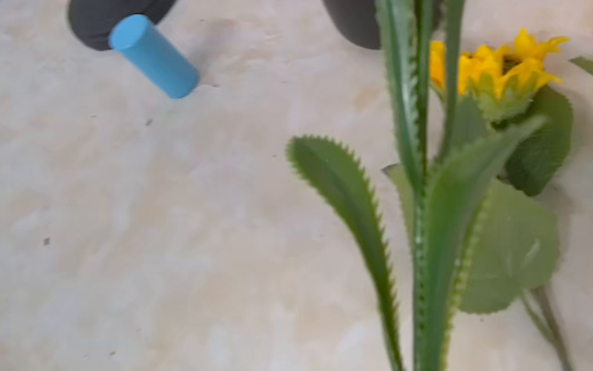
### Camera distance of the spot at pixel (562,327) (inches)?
8.0 inches.

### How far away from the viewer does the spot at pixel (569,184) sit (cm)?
22.5 centimeters.

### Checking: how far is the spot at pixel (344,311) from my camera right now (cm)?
26.1 centimeters.

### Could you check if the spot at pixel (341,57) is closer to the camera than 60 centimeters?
Yes.

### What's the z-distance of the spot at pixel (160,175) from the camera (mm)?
369 millimeters.

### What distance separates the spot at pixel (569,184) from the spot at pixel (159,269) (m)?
0.259 meters.

